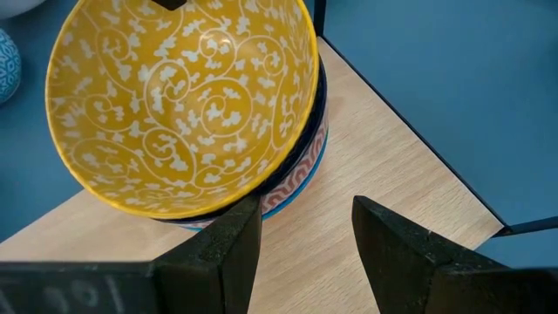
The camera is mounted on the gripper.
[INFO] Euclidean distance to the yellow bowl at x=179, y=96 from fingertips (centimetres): 10
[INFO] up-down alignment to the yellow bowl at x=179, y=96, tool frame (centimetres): 3 up
